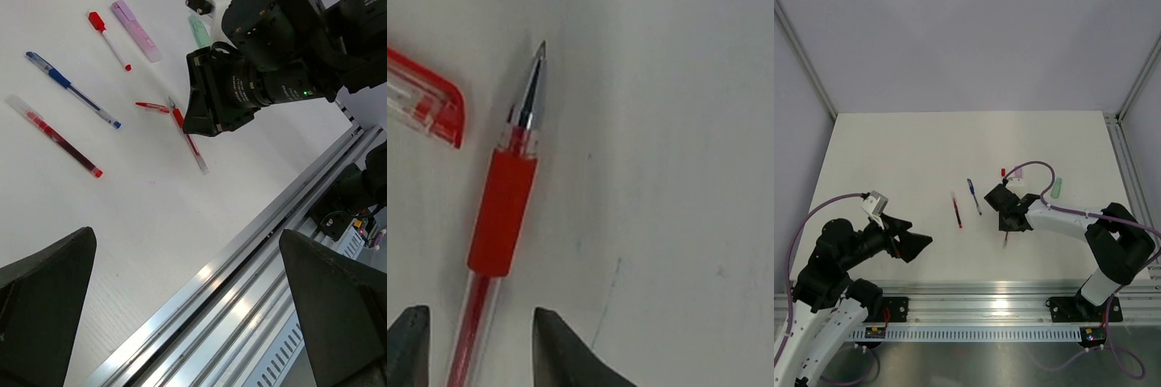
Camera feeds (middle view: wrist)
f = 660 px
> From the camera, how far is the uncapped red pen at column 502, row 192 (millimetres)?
151 mm.
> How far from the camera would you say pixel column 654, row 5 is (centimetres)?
15.2 cm.
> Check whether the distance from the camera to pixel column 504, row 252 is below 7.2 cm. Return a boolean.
False
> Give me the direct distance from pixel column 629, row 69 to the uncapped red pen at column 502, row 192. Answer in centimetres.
4.0 cm.
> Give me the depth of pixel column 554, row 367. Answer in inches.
4.2 in.
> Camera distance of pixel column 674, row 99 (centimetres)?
15.8 cm.
